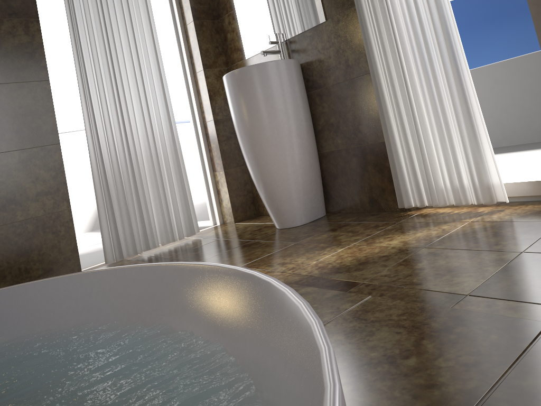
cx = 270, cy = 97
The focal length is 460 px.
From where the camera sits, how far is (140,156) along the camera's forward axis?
8.94ft

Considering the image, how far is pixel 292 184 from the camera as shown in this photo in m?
2.44

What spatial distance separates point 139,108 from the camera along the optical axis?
2.77m

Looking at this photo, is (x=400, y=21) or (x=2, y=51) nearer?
(x=400, y=21)

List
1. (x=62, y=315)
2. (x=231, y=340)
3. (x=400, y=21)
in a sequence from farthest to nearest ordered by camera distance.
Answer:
(x=400, y=21) → (x=62, y=315) → (x=231, y=340)

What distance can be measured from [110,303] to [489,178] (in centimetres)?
151

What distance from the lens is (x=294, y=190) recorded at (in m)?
2.45

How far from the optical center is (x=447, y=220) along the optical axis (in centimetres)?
191

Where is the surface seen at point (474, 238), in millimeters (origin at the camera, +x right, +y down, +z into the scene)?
(701, 484, 1571)

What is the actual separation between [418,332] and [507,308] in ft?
1.37

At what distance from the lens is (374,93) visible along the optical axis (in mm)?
2277

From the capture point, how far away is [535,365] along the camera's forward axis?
0.57 m

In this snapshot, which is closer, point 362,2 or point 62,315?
point 62,315

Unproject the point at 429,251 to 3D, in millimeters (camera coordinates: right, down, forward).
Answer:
(536, 516, 1537)

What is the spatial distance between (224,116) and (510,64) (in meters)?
2.82

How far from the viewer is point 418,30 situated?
2.08m

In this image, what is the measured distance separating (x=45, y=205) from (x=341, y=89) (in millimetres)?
1686

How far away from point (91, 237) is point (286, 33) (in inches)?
114

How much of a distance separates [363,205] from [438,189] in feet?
1.67

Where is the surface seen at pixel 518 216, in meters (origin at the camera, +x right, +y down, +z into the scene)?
(0.94, 0.45, 1.73)

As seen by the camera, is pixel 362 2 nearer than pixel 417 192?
No

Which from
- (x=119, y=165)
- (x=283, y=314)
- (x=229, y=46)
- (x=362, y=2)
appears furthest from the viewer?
(x=229, y=46)

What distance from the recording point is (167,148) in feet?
9.41
